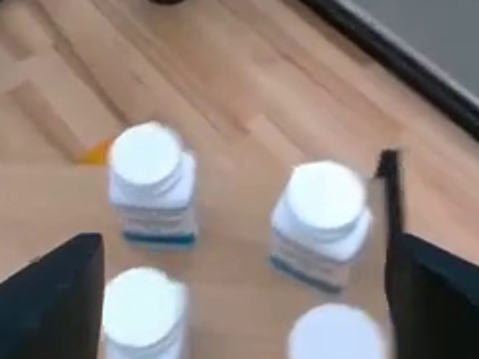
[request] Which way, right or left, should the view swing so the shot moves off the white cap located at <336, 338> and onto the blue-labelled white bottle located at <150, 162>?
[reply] left
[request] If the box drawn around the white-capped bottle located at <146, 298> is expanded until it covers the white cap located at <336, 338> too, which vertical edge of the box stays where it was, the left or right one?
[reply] left
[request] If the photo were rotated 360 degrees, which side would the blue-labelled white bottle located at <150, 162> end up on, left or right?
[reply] left
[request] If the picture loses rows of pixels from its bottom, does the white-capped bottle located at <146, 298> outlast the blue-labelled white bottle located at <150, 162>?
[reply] no
